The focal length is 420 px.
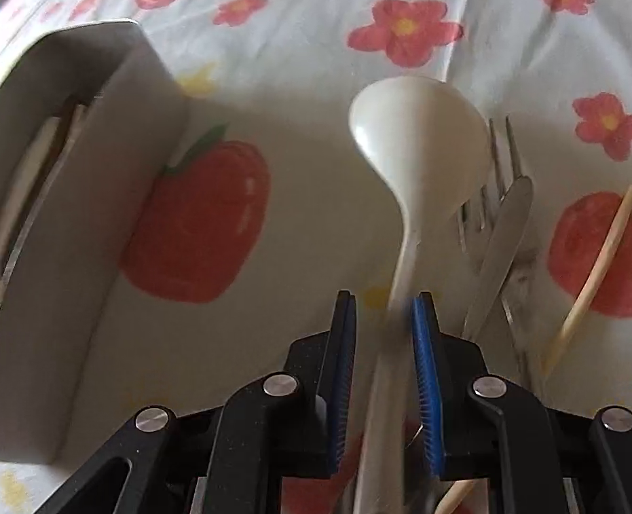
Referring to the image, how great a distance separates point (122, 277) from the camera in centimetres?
17.2

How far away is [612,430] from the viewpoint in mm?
58

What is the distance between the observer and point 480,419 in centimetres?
7.3

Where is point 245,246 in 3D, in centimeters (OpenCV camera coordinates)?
(-2.7, -0.4, 16.1)

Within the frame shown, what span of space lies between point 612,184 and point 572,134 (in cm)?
2.7

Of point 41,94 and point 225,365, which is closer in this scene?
point 225,365

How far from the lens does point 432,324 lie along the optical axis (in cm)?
10.3

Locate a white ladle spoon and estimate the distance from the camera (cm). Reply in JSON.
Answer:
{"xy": [421, 147], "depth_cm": 12.0}

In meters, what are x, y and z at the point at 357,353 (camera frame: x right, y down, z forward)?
(0.013, 0.032, 0.137)

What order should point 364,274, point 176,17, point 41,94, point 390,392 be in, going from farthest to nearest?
point 176,17
point 41,94
point 364,274
point 390,392

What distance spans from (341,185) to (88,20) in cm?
30.1

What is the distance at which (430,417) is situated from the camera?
0.254 ft

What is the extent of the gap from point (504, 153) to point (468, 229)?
37 millimetres

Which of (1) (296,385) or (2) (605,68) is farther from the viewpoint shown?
(2) (605,68)

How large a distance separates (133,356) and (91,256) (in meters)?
0.044

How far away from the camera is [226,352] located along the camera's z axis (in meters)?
0.148

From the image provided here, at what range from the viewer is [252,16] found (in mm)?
216

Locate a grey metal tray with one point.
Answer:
(114, 64)

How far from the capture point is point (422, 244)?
12.1 cm
